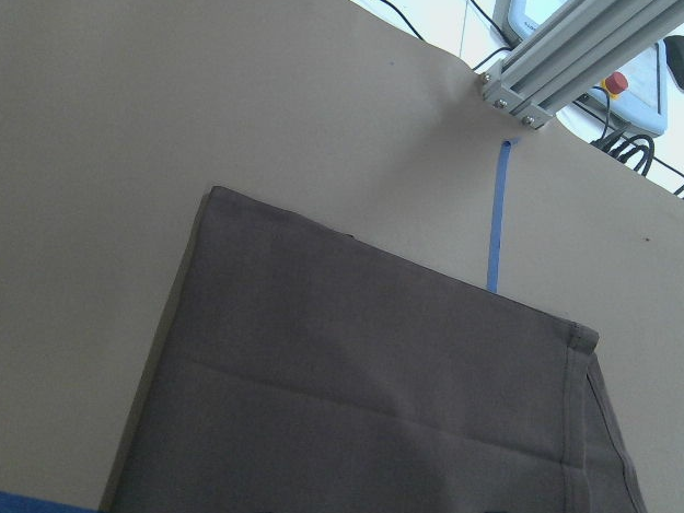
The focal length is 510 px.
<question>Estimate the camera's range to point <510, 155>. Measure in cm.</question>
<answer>approx. 45.0 cm</answer>
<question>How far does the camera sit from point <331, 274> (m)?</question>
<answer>approx. 0.332 m</answer>
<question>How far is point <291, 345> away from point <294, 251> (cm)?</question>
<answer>approx. 6.1 cm</answer>
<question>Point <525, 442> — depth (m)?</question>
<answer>approx. 0.356 m</answer>
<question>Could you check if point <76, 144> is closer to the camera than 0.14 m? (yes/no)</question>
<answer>no</answer>
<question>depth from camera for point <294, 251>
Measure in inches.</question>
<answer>approx. 12.8 in</answer>
